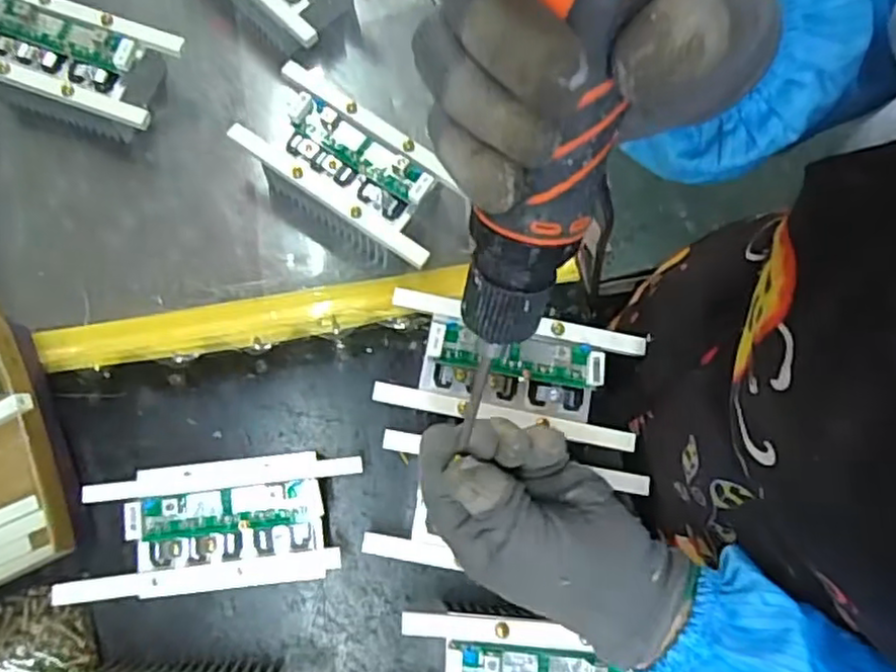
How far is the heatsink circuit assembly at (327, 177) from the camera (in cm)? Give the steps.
Edge pixels: (230, 126), (428, 262)
Actual size ≈ 18.7 cm
Size in pixels = √((428 − 230)² + (262 − 126)²) = 240 px
Focal length ≈ 680 px
Distance from the camera = focal length × actual size / size in pixels = 680 × 18.7 / 240 = 53.0 cm
